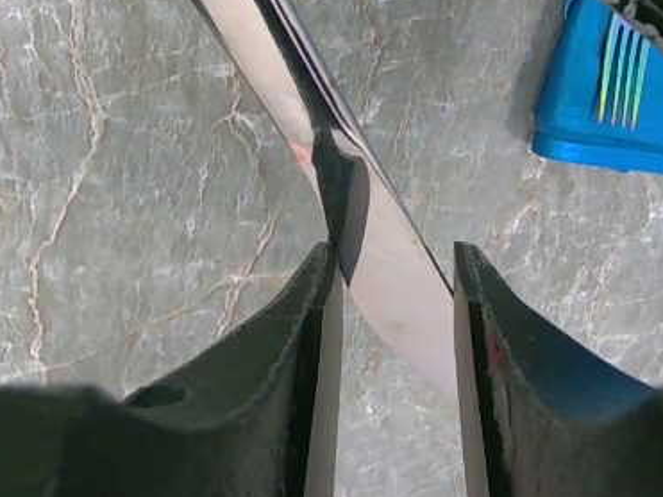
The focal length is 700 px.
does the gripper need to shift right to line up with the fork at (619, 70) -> Yes
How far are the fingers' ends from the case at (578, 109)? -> The distance from the fingertips to the case at (578, 109) is 14.9 cm.
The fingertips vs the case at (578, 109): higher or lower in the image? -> In the image, the fingertips appear lower than the case at (578, 109).
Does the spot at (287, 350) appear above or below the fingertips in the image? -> In the image, the spot at (287, 350) is below the fingertips.
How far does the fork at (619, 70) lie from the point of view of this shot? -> The scene depth at the fork at (619, 70) is 27.4 cm.
